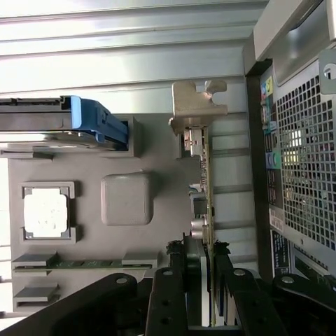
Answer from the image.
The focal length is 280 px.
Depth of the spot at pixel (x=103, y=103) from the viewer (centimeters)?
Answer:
approximately 30.4 cm
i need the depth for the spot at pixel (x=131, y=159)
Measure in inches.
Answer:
approximately 11.7 in
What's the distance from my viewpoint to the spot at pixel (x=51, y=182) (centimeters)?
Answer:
approximately 29.1 cm
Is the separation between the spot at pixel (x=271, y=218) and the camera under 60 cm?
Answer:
yes
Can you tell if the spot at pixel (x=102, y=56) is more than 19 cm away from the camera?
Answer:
yes
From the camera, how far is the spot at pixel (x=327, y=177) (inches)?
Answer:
approximately 6.5 in
